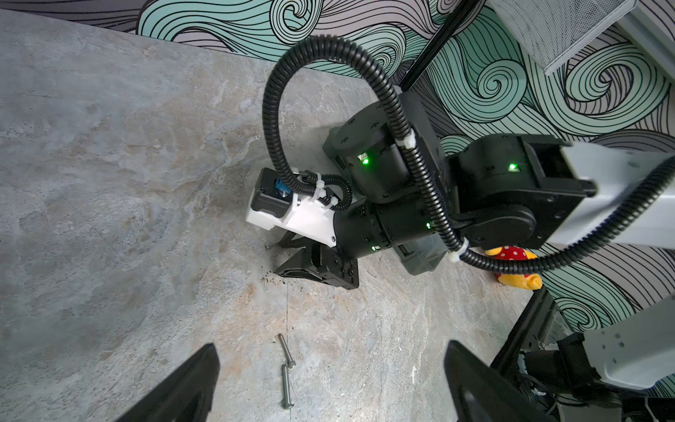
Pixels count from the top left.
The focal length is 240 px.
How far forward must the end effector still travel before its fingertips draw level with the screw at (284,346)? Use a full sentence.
Depth-wise, along the approach, the screw at (284,346) lies in front of the fingers by 12.1 cm.
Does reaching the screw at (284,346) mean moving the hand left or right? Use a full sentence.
Aligning the TCP with the screw at (284,346) requires a shift to the left.
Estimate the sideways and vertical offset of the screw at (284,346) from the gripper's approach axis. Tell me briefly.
The gripper should go 5.7 cm left and 16.7 cm down.
